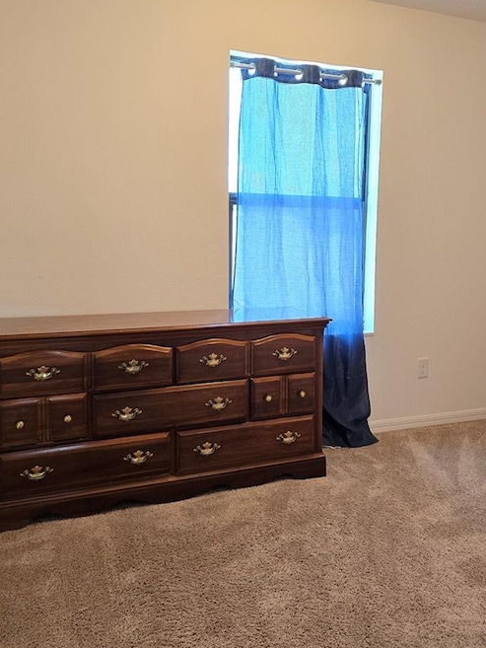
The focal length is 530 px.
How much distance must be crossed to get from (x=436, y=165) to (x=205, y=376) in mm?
1892

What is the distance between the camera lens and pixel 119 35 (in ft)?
7.92

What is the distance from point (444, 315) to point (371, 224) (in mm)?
747

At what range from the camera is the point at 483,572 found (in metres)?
1.83

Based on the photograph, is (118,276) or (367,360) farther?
(367,360)

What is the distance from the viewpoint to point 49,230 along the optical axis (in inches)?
96.2

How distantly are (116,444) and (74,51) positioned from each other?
68.9 inches

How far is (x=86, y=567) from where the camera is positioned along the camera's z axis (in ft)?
6.19

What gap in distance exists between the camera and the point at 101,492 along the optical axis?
2.22 metres

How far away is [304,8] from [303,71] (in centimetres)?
34

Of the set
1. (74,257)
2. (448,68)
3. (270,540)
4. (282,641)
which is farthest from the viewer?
(448,68)

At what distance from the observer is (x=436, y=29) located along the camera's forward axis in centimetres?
289

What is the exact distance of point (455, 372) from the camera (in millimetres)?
3286

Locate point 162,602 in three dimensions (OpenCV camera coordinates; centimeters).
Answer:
(-25, 86, 171)

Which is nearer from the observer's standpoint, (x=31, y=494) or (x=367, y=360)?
(x=31, y=494)

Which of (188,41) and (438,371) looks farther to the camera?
(438,371)

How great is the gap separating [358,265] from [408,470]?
1.09 metres

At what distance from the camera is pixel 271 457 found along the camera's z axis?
2482 mm

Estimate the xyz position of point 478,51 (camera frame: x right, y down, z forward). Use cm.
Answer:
(140, -162, 300)

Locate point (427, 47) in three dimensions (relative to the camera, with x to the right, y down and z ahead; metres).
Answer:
(1.06, -1.58, 2.90)

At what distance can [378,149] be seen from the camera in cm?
291

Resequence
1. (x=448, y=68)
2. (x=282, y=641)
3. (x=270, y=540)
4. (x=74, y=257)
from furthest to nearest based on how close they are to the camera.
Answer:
(x=448, y=68)
(x=74, y=257)
(x=270, y=540)
(x=282, y=641)

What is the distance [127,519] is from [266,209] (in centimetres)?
159
